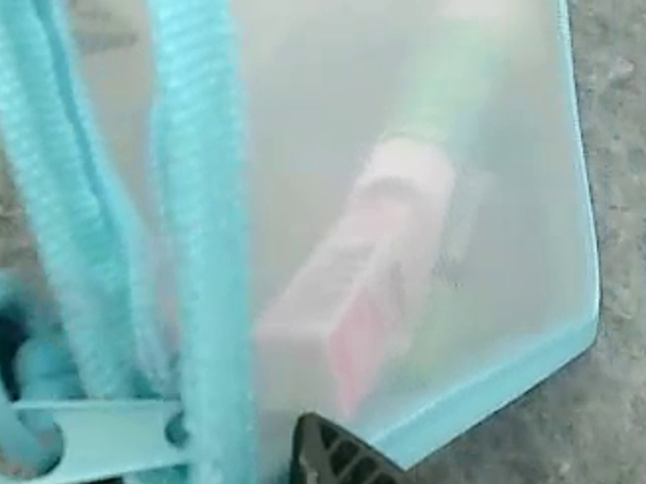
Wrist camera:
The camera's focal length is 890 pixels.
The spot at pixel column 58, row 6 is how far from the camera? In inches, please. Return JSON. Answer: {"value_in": 4}
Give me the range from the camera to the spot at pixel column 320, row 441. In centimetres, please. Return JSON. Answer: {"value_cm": 12}
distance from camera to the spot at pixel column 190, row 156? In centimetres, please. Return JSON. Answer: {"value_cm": 9}
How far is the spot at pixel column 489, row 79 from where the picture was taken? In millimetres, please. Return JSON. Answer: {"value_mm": 259}
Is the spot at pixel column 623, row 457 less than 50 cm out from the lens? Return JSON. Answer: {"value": true}
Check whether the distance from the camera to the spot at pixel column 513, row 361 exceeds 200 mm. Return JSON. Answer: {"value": true}
